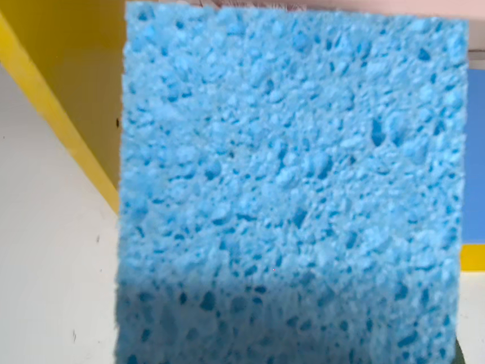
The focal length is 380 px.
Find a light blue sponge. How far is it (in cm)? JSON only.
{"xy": [293, 186], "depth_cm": 8.0}
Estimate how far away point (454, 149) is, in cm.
8.2
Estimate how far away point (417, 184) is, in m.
0.08
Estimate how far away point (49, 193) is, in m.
0.50
